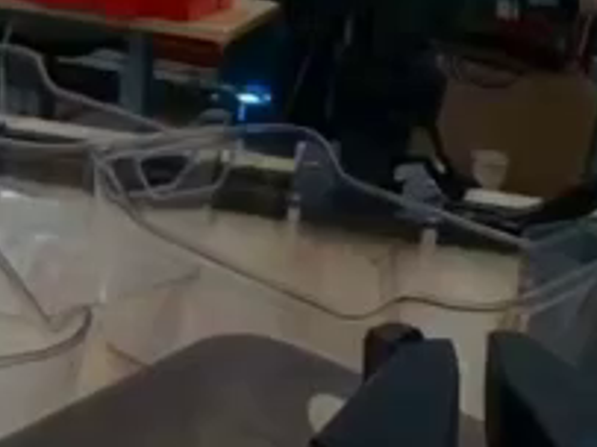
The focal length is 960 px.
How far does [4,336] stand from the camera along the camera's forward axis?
1.795 feet

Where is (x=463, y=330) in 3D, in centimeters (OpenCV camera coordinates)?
(11.1, 7.2, 63.0)

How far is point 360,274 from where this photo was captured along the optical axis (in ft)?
2.33

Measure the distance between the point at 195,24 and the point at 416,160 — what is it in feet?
5.00

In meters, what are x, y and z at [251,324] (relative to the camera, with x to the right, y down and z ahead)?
(-0.027, 0.063, 0.600)

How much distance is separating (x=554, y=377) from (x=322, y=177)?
689 millimetres

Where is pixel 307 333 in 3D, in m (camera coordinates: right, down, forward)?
(0.007, 0.069, 0.602)

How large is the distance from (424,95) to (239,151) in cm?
18.0

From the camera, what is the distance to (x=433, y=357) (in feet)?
0.31

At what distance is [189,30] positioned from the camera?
216.2 cm

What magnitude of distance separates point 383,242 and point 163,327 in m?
0.24

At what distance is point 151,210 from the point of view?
2.578ft

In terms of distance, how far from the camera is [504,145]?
2.51 meters

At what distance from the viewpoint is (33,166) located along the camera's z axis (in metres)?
0.85

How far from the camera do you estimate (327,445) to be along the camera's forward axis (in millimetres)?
76

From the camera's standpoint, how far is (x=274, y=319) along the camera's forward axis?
61.2cm
